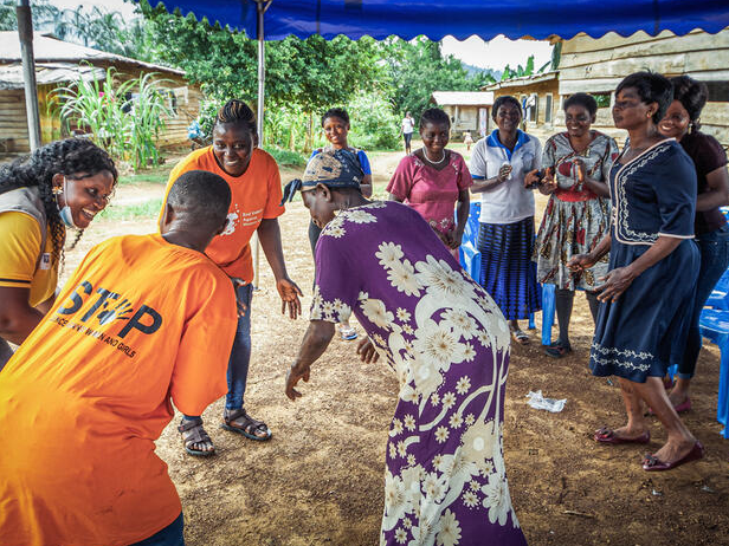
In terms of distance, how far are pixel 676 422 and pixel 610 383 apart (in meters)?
1.14

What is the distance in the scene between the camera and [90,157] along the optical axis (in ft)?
6.57

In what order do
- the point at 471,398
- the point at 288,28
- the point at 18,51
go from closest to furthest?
1. the point at 471,398
2. the point at 288,28
3. the point at 18,51

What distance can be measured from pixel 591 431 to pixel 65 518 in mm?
2869

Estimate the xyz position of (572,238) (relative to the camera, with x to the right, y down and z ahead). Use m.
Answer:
(1.55, -0.26, 4.12)

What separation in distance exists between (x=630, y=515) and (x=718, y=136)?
6693 millimetres

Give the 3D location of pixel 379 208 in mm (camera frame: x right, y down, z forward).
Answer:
(48, -210, 1795)

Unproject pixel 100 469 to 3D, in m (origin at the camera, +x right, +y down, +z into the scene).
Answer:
(-0.64, 0.48, 1.35)

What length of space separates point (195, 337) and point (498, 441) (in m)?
1.00

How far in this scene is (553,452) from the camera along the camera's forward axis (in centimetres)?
309

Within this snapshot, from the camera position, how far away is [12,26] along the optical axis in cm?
4374

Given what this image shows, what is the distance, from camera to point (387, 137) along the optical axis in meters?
29.1

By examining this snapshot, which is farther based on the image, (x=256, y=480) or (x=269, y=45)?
(x=269, y=45)

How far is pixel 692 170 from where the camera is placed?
8.31 ft

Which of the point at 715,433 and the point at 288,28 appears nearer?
the point at 715,433

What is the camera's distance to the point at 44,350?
141 centimetres

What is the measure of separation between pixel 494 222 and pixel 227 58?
11.4 metres

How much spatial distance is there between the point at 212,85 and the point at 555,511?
13.8m

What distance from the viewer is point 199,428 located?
123 inches

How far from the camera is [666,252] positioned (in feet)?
8.33

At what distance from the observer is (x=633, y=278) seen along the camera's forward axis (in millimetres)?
2635

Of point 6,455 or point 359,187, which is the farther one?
point 359,187

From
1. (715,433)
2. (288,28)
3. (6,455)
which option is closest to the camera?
(6,455)
